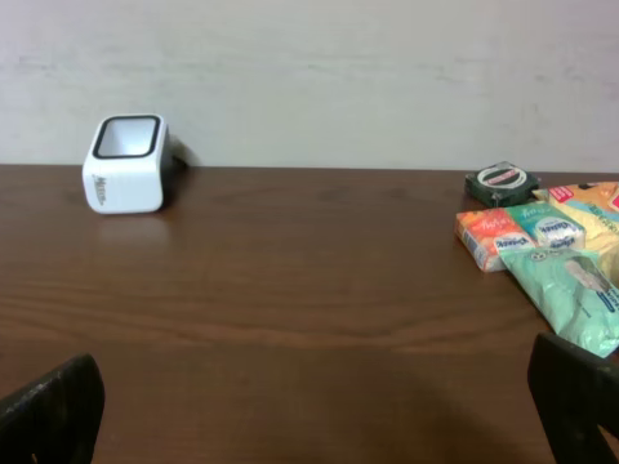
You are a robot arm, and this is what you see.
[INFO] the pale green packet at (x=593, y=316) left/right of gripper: right
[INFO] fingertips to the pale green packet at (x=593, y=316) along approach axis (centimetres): 17.8
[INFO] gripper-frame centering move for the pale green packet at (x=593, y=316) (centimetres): right by 20.9; down by 11.1
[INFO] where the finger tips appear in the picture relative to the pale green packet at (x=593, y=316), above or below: below
